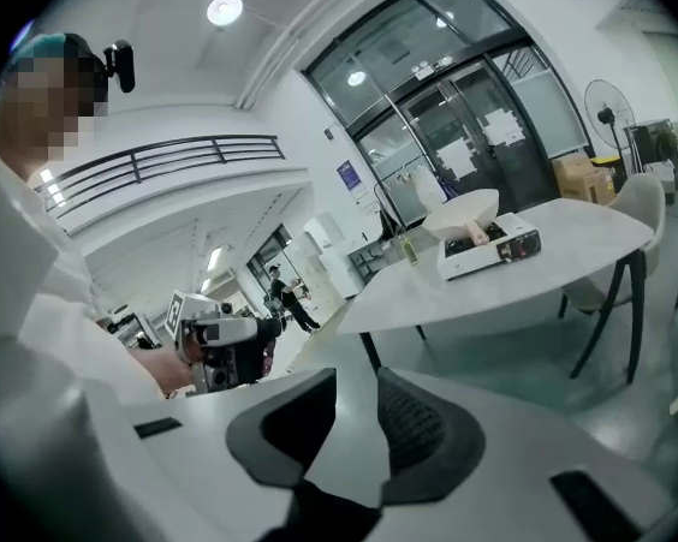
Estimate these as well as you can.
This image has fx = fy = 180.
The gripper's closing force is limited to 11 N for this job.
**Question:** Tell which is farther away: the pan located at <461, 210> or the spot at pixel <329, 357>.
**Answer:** The spot at pixel <329, 357>.

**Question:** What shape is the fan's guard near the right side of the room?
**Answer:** The fan's guard is round.

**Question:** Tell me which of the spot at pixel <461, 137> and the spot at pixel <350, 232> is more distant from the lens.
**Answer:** The spot at pixel <350, 232>.

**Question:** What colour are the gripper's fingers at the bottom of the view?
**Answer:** Black

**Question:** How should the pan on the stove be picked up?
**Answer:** By its handle, keeping it level

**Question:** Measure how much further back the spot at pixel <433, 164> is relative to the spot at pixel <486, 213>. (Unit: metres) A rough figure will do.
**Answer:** 2.0 m.

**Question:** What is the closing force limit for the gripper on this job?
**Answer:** The closing force limit is 11 N.

